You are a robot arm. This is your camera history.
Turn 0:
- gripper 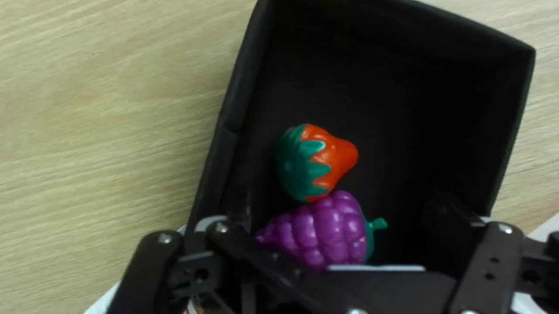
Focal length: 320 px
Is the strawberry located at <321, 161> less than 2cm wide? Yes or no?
no

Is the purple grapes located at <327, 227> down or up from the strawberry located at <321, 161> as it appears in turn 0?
down

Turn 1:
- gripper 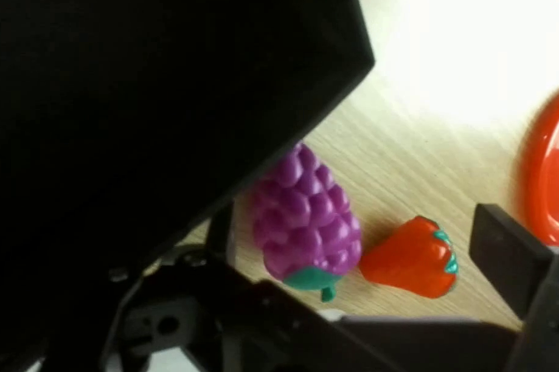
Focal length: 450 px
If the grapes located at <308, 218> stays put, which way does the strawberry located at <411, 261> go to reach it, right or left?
left

